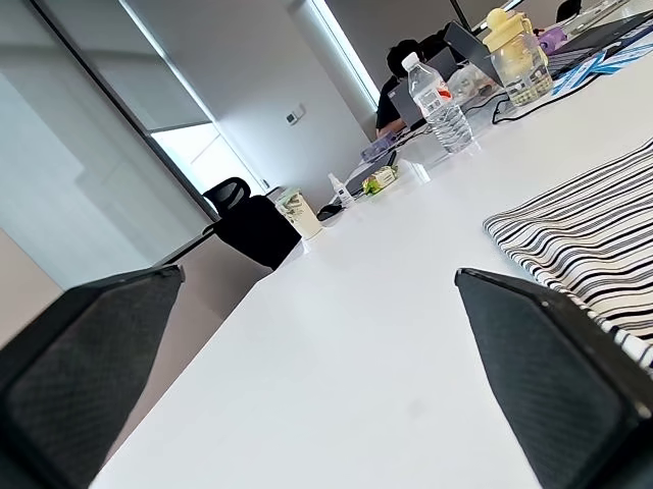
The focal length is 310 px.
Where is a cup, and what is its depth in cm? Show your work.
Location: (291, 204)
Opposite edges: (288, 221), (309, 208)
Size in the image = √((309 − 288)² + (221 − 208)²) = 25 px
Real size ≈ 7.5 cm
Depth = focal length × real size / size in the image = 310 × 7.5 / 25 = 93.0 cm
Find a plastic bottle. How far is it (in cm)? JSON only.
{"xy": [443, 114], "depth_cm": 68.2}
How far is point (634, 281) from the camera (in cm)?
18.9
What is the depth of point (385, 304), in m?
0.361
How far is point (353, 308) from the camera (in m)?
0.403
